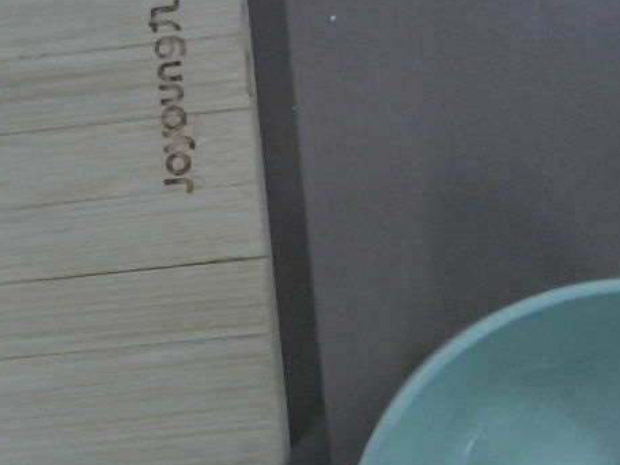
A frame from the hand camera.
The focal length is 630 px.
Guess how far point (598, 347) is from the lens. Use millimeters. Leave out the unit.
183
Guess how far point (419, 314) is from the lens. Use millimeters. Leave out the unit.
201
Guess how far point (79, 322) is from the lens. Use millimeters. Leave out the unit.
184
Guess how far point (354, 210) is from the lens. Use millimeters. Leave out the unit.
202
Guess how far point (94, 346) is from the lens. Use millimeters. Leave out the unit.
184
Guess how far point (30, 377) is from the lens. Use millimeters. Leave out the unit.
183
